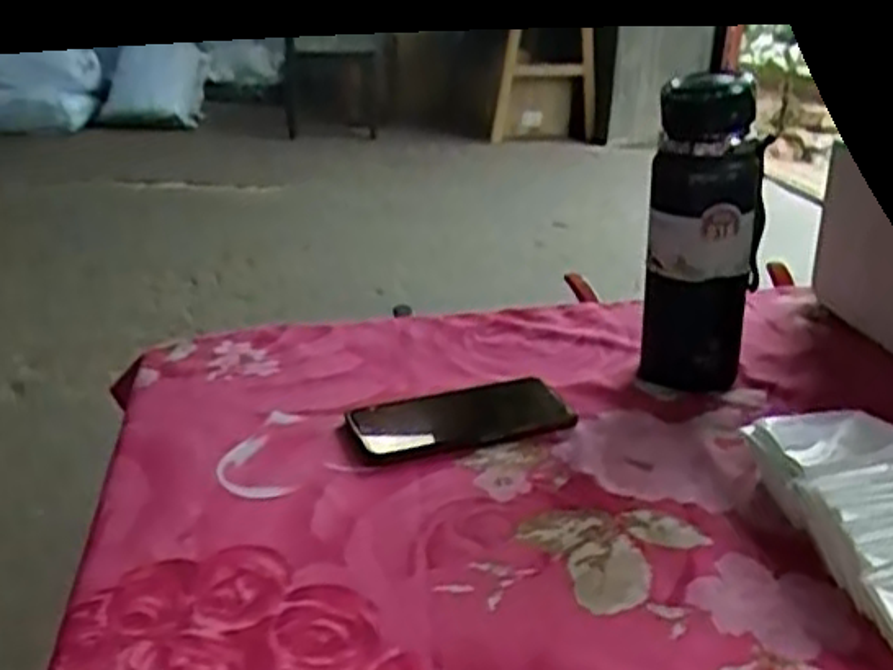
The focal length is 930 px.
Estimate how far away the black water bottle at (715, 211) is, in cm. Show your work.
Edges: (723, 71), (685, 390)
True span parallel to the image plane ≈ 24.9 cm
Span in the image = √((723 − 685)² + (390 − 71)²) = 321 px
Distance from the camera = focal length × true span / span in the image = 930 × 24.9 / 321 = 72.1 cm
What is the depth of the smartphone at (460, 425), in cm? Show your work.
Edges: (353, 440), (565, 402)
True span parallel to the image plane ≈ 15.9 cm
Span in the image = √((565 − 353)² + (440 − 402)²) = 215 px
Distance from the camera = focal length × true span / span in the image = 930 × 15.9 / 215 = 68.8 cm
